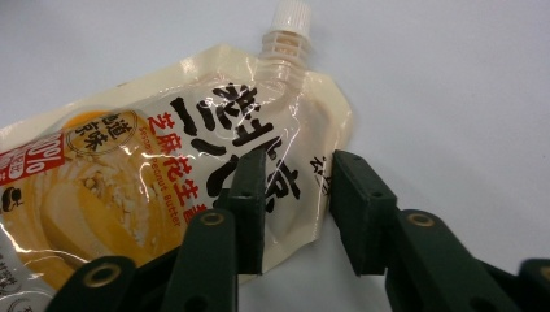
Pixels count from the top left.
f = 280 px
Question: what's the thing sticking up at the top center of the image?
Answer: It's a white ribbed screw cap on a spout.

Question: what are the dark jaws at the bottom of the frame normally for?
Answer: They're gripper fingers, used for grasping and holding objects.

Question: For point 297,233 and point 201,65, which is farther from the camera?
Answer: point 201,65

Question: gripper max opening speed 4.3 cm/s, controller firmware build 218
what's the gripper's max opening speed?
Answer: 4.3 cm/s

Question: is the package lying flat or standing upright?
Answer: It's lying flat on its side on the white surface.

